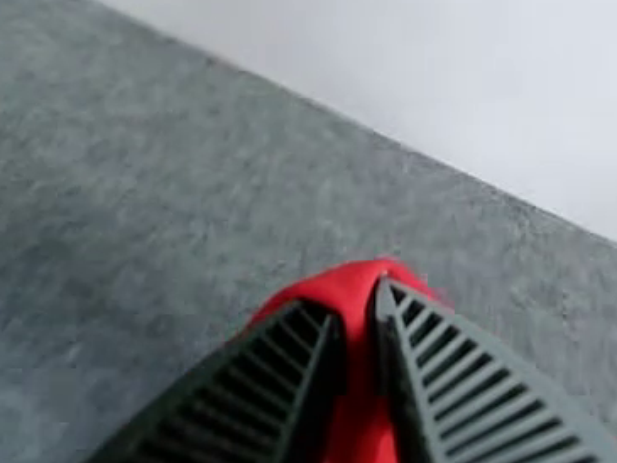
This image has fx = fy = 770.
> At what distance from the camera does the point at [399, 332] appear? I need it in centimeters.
11.6cm.
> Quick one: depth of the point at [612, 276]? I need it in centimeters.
43.6cm.
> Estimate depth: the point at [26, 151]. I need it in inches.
16.9in.
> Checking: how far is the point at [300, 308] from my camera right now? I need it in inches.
5.0in.
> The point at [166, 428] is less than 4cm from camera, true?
No.
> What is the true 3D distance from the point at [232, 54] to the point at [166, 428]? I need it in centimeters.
44.6cm.
